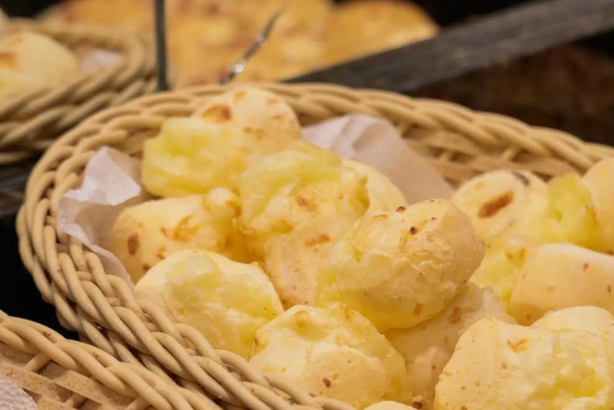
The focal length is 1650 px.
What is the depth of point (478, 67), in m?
0.733
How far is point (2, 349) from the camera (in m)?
0.496
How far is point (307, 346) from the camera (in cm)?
50.5
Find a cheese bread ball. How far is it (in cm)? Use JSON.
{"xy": [522, 391], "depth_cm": 48.6}
